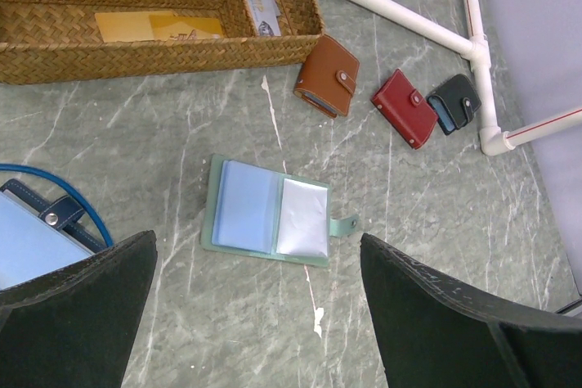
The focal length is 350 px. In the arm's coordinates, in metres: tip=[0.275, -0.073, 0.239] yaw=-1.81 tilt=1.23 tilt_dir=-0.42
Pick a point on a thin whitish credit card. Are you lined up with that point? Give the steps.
Thin whitish credit card: at (266, 18)
Spot straight below the gripper: (162, 276)
Gap right in the picture ≈ 0.097 m
Gap up in the picture ≈ 0.338 m
Picture right, in the arm's axes = (cos(yaw), sin(yaw)) = (cos(-1.81), sin(-1.81)) = (-0.237, -0.972)
Picture up, in the arm's axes = (-sin(yaw), cos(yaw)) = (0.972, -0.237)
Move = gap right · picture right + gap up · picture up = 0.097 · (-0.237, -0.972) + 0.338 · (0.972, -0.237) = (0.306, -0.174) m
New position = tip + move = (0.275, -0.073) + (0.306, -0.174) = (0.581, -0.247) m
Distance to move = √(0.306² + (-0.174)²) = 0.352 m
Lined up (within 0.02 m)? 0.352 ≥ 0.02, so no
